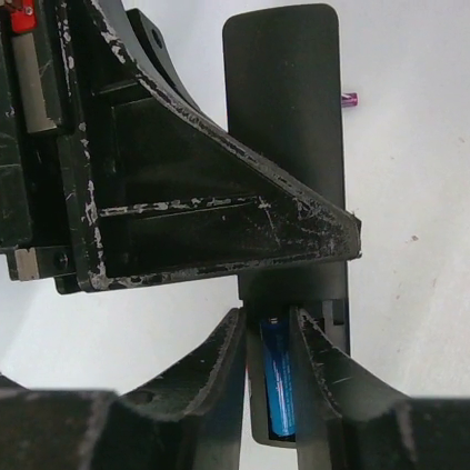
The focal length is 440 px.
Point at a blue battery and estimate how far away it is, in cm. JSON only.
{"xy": [273, 328], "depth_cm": 15.4}
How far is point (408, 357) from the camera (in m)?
0.33
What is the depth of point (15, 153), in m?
0.14
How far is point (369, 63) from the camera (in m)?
0.37
